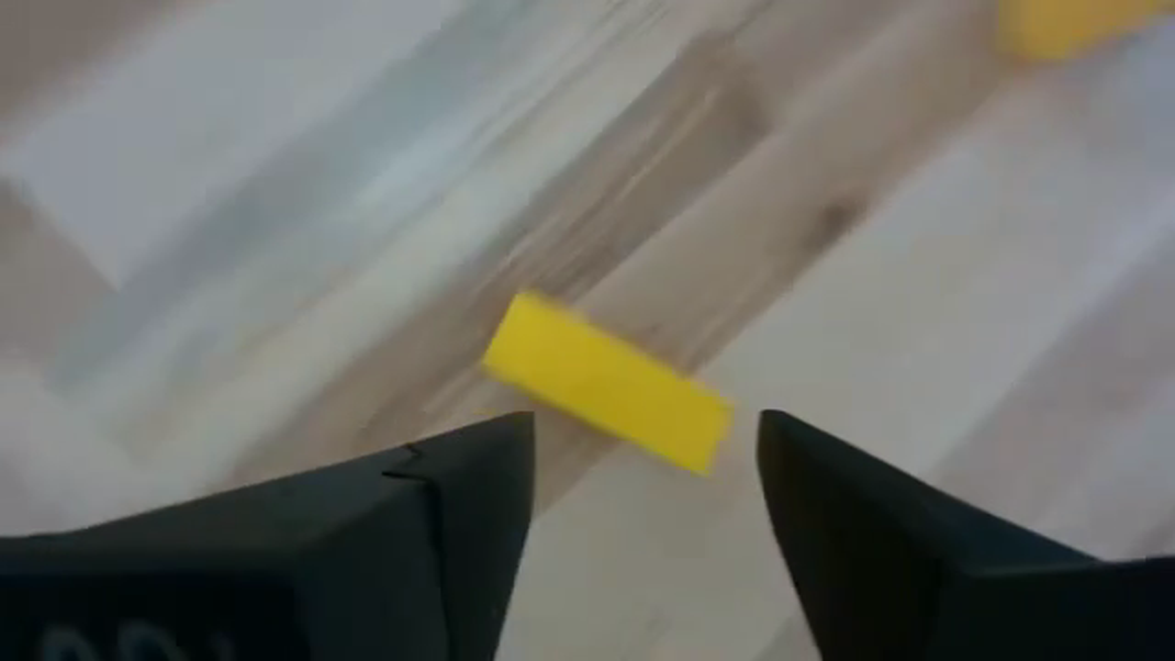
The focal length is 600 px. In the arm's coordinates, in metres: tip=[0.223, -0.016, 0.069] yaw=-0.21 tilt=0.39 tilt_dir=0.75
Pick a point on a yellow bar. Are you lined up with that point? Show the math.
Yellow bar: at (606, 384)
Where the gripper would land: (578, 397)
Offset right in the image: about 0.008 m
Offset up in the image: about 0.003 m
Image right, in the arm's axes = (cos(yaw), sin(yaw)) = (cos(-0.21), sin(-0.21)) = (0.978, -0.208)
Image up, in the arm's axes = (-sin(yaw), cos(yaw)) = (0.208, 0.978)
Move = offset right * image right + offset up * image up = 0.008 * (0.978, -0.208) + 0.003 * (0.208, 0.978) = (0.008, 0.001) m
New position = tip + move = (0.223, -0.016) + (0.008, 0.001) = (0.231, -0.015) m
Length of the move = sqrt(0.008^2 + 0.001^2) = 0.008 m
Lined up (within 0.02 m)? 0.008 < 0.02, so yes
